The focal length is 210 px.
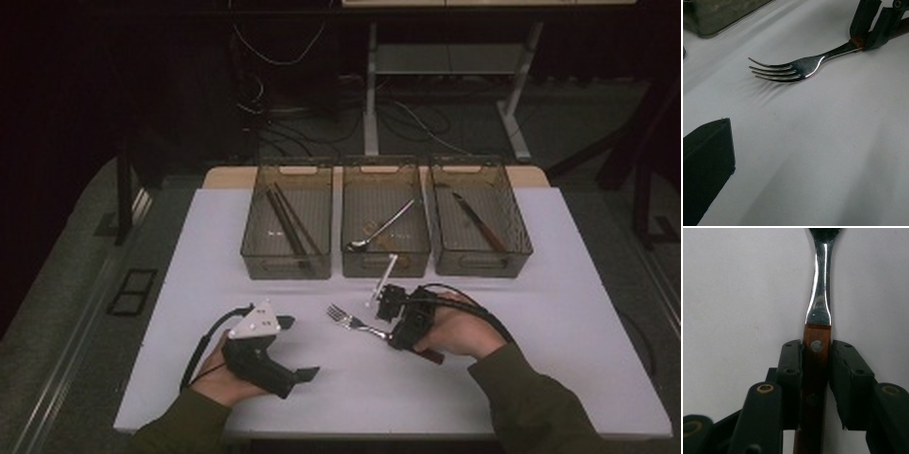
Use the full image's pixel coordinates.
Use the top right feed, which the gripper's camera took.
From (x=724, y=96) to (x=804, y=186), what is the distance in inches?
3.57

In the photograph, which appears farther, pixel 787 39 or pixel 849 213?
pixel 787 39

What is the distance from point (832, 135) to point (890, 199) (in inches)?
2.13

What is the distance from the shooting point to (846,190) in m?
0.123

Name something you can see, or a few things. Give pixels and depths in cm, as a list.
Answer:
- fork [790,69]: 18.1 cm

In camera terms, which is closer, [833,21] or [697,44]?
[697,44]

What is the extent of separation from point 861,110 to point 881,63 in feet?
0.215

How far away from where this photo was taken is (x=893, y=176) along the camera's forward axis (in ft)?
0.421

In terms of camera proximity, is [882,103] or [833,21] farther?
[833,21]

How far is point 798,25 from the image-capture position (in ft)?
0.743

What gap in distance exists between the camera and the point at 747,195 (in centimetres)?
12.1

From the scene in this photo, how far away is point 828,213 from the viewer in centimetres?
11.6

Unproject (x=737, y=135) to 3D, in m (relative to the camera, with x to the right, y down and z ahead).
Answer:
(-0.039, 0.015, 0.144)

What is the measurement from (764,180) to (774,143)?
25 mm

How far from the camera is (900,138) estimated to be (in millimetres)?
145

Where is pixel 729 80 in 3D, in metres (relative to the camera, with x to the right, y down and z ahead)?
(-0.053, -0.026, 0.174)

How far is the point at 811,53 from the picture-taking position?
7.86 inches

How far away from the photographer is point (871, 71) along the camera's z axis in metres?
0.187
